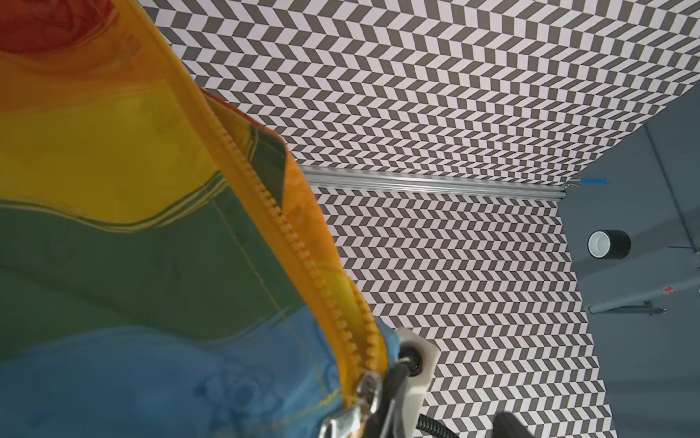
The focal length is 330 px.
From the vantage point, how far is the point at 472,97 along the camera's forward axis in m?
0.62

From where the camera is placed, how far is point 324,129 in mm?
691

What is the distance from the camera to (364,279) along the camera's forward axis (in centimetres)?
72.0

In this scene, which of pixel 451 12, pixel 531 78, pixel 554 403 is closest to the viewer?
pixel 451 12

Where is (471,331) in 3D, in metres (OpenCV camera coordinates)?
(0.270, 0.235, 0.705)

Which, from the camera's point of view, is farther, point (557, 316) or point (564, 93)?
point (557, 316)

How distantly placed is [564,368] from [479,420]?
0.780 ft

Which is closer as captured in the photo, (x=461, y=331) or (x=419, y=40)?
(x=419, y=40)

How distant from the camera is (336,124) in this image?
680mm

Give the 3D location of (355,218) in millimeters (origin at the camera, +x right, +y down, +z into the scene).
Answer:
(20, 4, 773)

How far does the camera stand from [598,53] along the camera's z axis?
0.54 m

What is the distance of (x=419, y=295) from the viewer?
0.72 metres

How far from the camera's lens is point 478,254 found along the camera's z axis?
78.0 centimetres

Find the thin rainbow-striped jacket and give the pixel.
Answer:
(15, 276)

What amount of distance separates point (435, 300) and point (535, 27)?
0.50 m

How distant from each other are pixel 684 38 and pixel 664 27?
5.3cm

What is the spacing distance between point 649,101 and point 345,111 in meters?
0.59

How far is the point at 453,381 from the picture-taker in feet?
2.16
